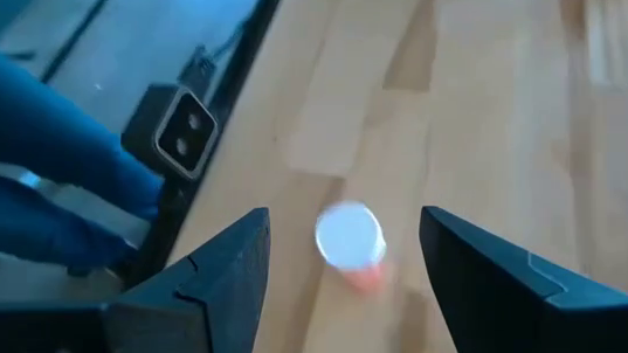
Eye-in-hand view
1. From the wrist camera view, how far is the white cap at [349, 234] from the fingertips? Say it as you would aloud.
Four centimetres
